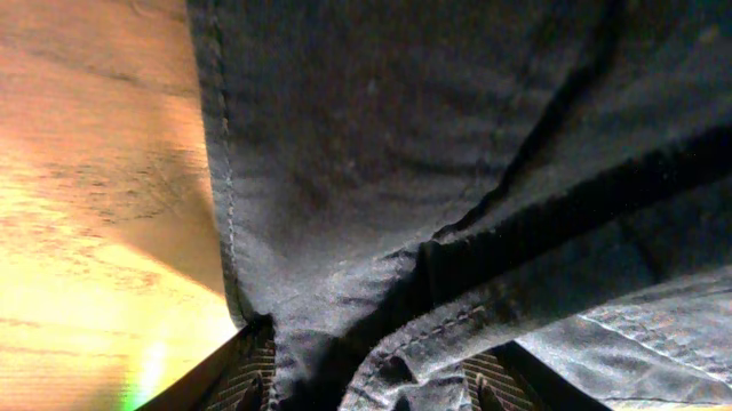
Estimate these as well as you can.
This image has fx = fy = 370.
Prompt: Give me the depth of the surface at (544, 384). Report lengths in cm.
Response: Approx. 6.0 centimeters

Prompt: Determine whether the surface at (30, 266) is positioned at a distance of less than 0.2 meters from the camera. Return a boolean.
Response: True

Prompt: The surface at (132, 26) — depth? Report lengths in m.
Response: Approx. 0.044 meters

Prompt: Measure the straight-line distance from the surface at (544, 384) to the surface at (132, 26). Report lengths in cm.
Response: Approx. 7.8 centimeters

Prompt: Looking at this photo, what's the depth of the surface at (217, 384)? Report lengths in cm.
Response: Approx. 6.2 centimeters

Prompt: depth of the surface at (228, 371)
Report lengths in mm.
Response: Approx. 67 millimeters

